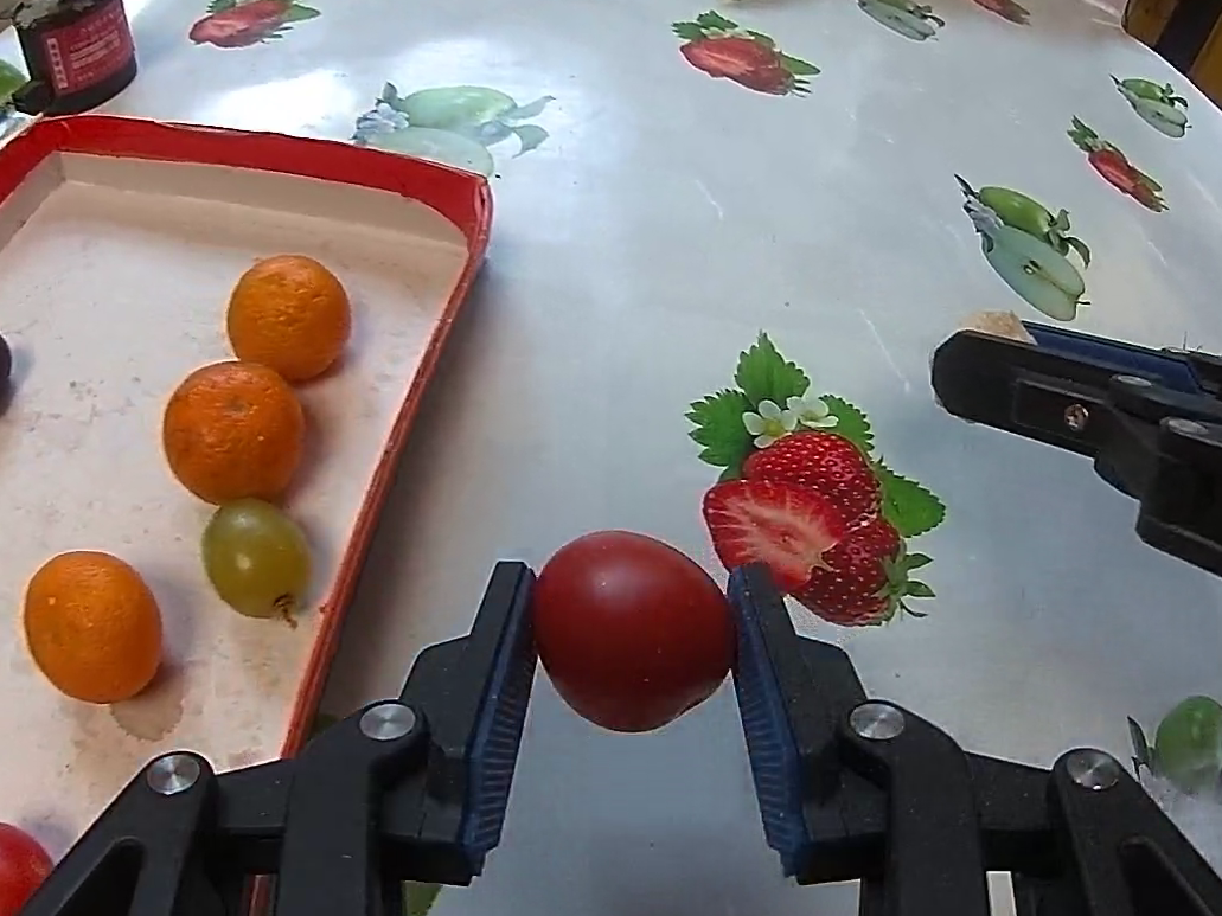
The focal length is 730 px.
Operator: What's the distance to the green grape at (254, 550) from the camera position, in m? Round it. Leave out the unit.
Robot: 0.14
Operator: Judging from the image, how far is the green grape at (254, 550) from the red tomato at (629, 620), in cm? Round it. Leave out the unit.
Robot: 9
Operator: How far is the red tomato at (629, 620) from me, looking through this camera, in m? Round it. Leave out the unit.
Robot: 0.10
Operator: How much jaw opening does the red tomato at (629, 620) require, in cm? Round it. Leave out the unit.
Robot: 3
